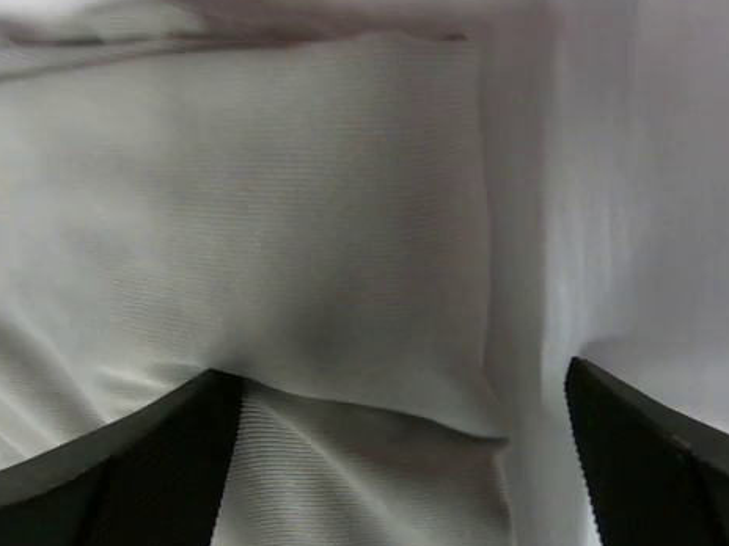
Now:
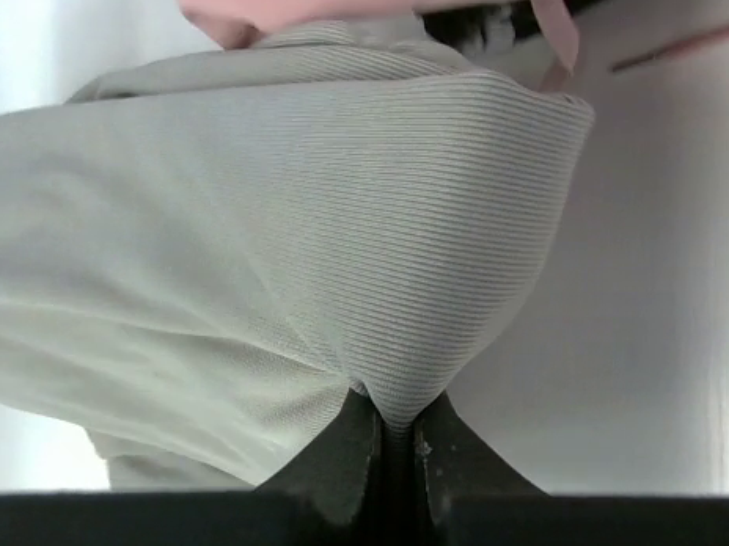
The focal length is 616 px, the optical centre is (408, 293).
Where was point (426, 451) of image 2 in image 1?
on the gripper
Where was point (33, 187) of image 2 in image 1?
out of view
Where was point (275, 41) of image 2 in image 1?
moved
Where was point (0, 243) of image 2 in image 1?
out of view
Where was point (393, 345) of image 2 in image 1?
moved
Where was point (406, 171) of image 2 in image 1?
moved
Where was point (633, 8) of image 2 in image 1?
out of view
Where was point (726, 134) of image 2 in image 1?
out of view
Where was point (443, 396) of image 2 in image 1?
on the gripper
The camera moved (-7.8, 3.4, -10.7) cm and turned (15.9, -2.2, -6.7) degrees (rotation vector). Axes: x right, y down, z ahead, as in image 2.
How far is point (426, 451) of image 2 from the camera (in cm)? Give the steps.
Same point in image 1: it moves with the camera, so can't triangulate
Depth by eye ≈ 9.3 cm
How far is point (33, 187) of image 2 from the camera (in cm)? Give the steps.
Same point in image 1: out of view, so can't triangulate
Depth by eye ≈ 24.2 cm
